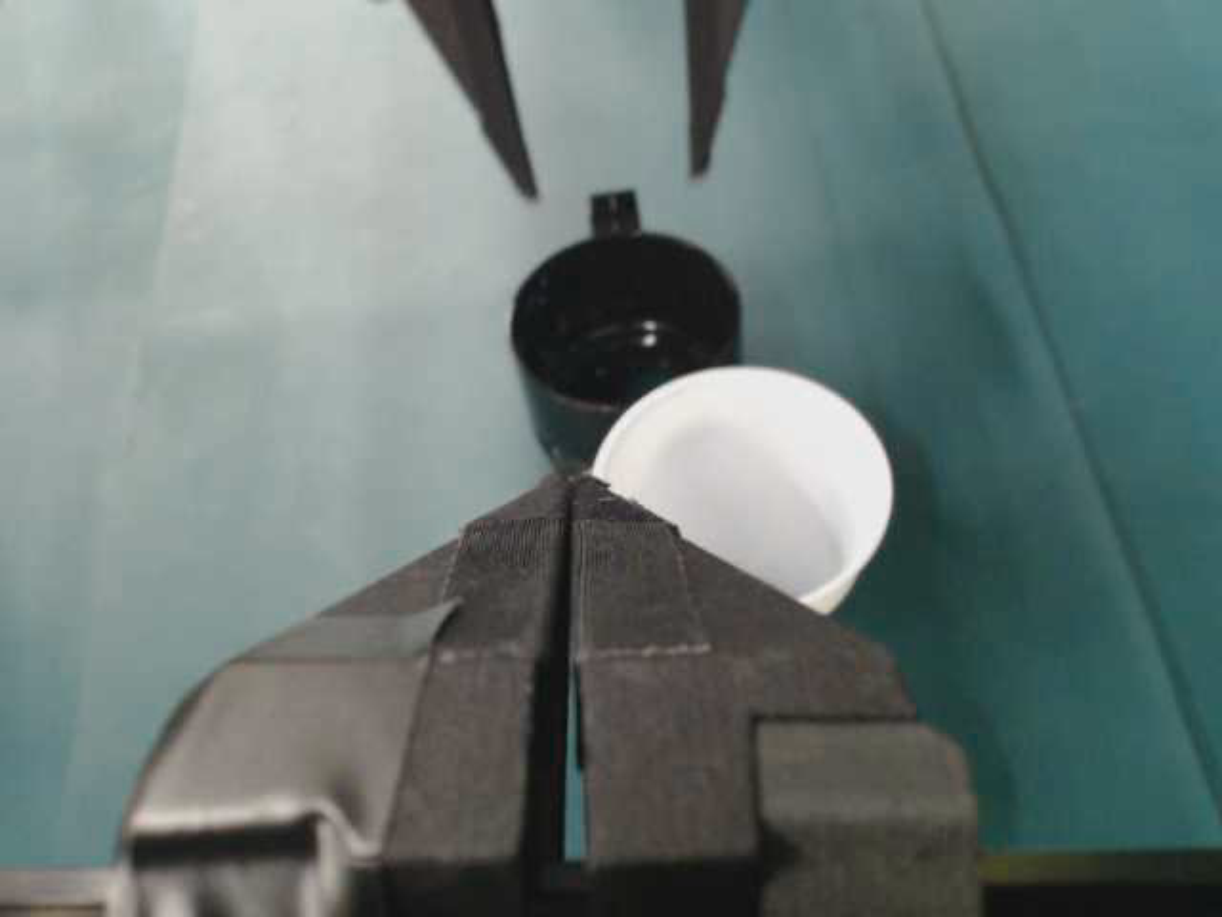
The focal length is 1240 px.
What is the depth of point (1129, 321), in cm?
43.5
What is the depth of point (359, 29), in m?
0.585
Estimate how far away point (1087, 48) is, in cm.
51.6
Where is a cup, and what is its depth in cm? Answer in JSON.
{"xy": [770, 472], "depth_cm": 37.2}
